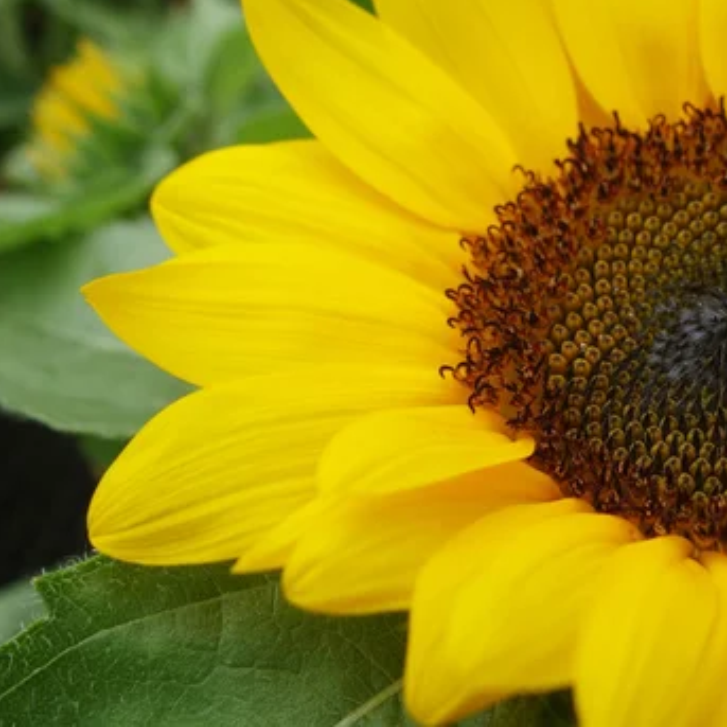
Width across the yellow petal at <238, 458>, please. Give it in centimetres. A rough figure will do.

2 cm

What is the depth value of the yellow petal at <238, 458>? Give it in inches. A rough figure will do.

10 in

